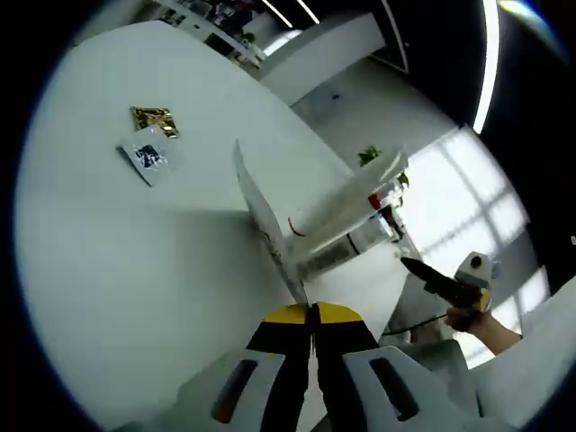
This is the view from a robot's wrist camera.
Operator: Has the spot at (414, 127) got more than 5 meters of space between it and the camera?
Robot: no
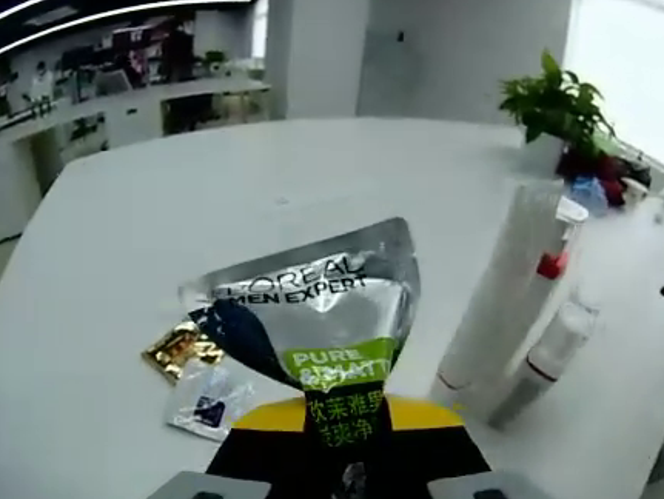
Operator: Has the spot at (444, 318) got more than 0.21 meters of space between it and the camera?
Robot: yes
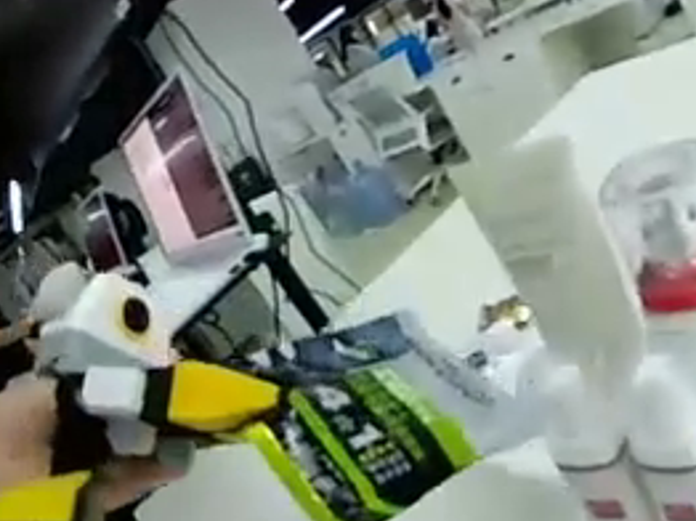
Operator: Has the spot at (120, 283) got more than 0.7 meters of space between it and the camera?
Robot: no
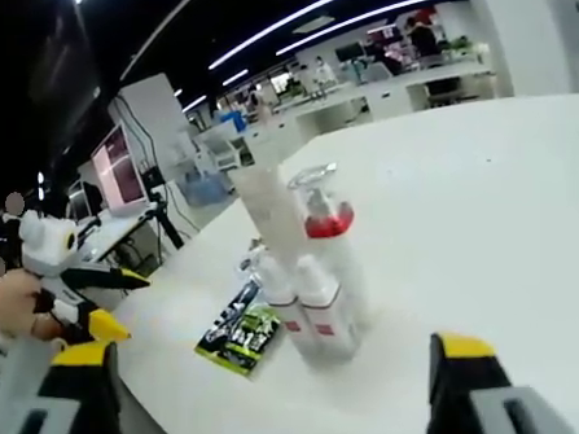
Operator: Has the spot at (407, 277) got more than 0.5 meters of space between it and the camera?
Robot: no
